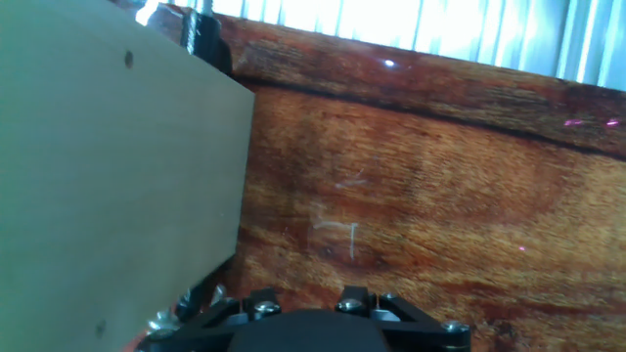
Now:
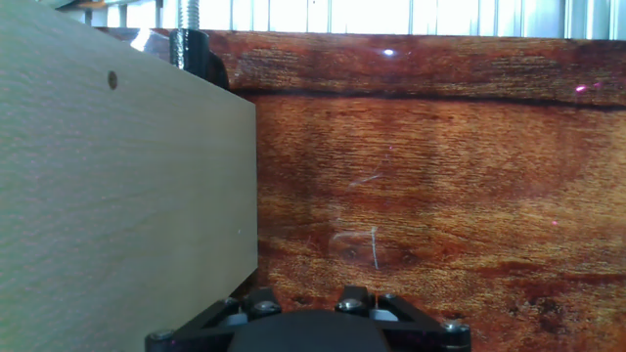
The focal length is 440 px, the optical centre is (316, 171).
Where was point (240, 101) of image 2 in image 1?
[241, 89]
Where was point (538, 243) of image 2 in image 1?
[503, 268]
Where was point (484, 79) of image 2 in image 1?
[477, 105]
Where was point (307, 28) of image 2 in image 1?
[315, 28]
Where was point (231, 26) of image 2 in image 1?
[242, 13]
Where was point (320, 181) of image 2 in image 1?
[307, 178]
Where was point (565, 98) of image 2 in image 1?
[549, 134]
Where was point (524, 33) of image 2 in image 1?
[520, 67]
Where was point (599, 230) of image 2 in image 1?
[561, 263]
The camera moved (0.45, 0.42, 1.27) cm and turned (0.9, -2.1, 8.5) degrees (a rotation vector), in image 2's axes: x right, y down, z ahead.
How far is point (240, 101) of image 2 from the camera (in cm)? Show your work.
Same point in image 1: (241, 89)
Lens distortion: small
Without the rotation = (241, 89) rotated by (-0.9, 2.1, -8.5) degrees = (247, 107)
Parallax in x = 247 - 240 = 7 px, too small to triangulate
Estimated depth ≈ 40.1 cm
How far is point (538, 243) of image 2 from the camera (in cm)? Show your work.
Same point in image 1: (503, 268)
Lens distortion: small
Without the rotation = (503, 268) rotated by (-0.9, 2.1, -8.5) degrees = (536, 246)
Parallax in y = 246 - 243 = 3 px, too small to triangulate
Estimated depth ≈ 42.4 cm
